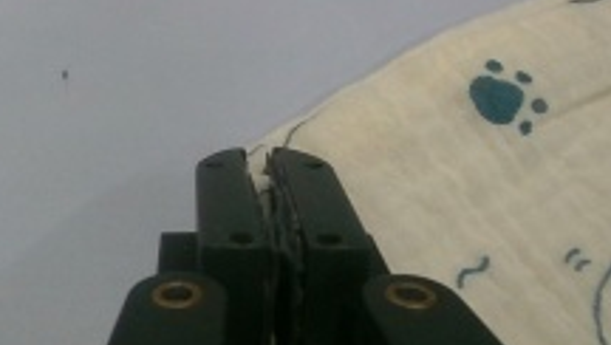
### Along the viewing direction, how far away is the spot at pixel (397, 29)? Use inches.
Roughly 5.6 in

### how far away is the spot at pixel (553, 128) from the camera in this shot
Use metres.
Roughly 0.134 m

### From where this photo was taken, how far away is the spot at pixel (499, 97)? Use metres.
Roughly 0.135 m

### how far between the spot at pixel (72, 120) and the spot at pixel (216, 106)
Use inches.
Roughly 1.1 in

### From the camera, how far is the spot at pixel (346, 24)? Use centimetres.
Roughly 14.0 cm

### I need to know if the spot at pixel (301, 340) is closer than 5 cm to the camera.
No

